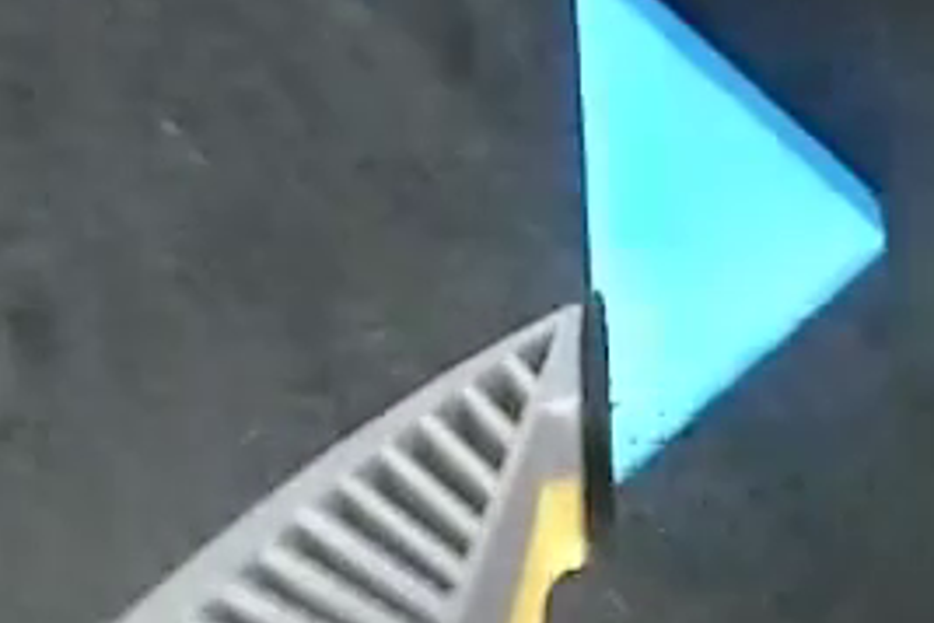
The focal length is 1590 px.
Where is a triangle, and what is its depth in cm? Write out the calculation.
Position in the image: (704, 211)
Edge pixels: (585, 240), (886, 231)
Apparent size = √((886 − 585)² + (240 − 231)²) = 301 px
Real size ≈ 2.3 cm
Depth = focal length × real size ÷ apparent size = 1590 × 2.3 ÷ 301 = 12.1 cm
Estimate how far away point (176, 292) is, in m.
0.133
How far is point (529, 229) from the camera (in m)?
0.132
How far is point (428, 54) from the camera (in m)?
0.125
